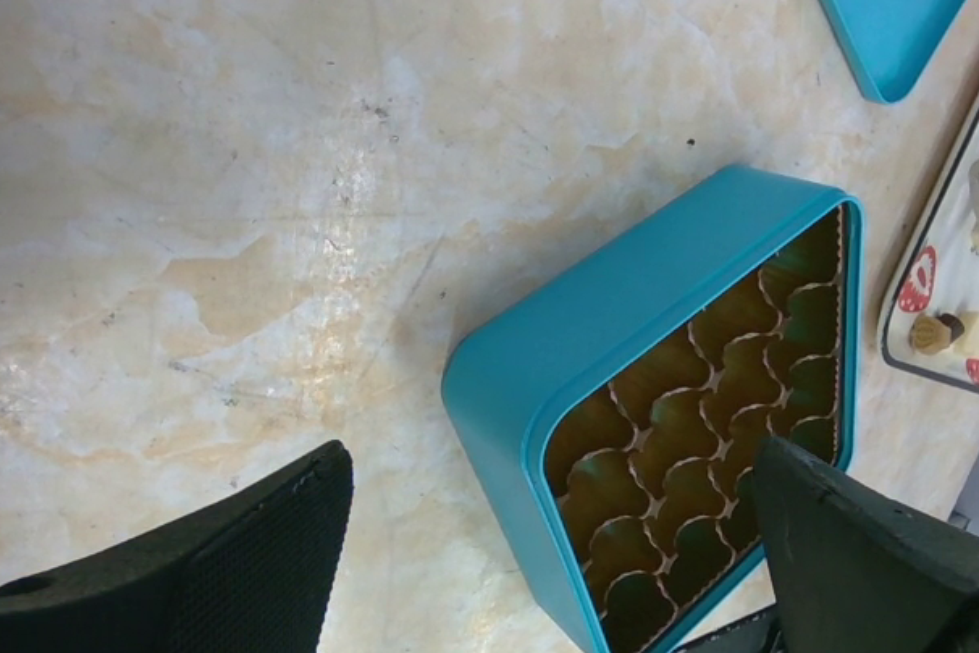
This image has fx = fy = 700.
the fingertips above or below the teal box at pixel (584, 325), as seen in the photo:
below
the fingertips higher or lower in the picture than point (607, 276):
lower
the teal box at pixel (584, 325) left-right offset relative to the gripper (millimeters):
11 right
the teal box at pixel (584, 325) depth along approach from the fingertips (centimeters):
9.0
